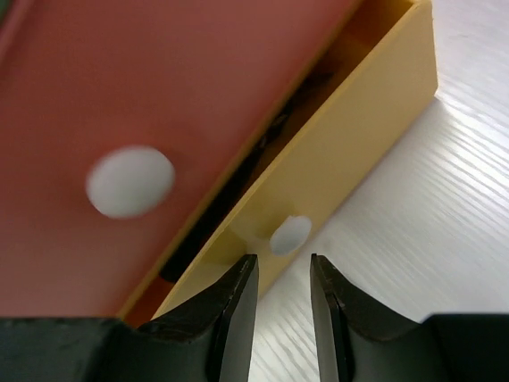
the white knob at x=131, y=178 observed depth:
99 mm
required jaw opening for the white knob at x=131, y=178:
24 mm
